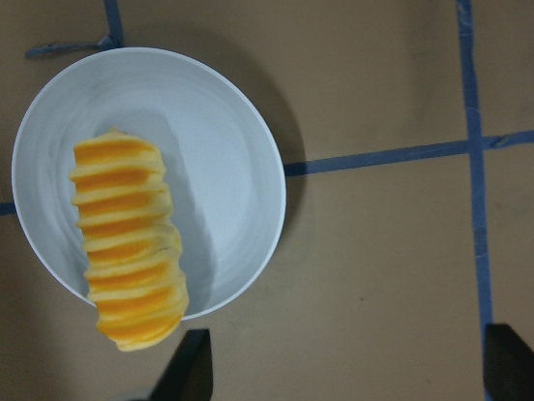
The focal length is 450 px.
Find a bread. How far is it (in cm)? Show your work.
Position in the image: (132, 246)
Edge pixels: (111, 130), (147, 346)
Span in the image = sqrt((147 - 111)^2 + (346 - 130)^2) = 219 px
Actual span ≈ 15.0 cm
Depth = focal length * actual span / span in the image = 450 * 15.0 / 219 = 30.8 cm
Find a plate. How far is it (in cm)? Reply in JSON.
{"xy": [160, 96], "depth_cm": 32.8}
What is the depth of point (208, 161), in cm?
33.8
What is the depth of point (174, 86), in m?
0.323
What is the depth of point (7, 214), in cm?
36.0
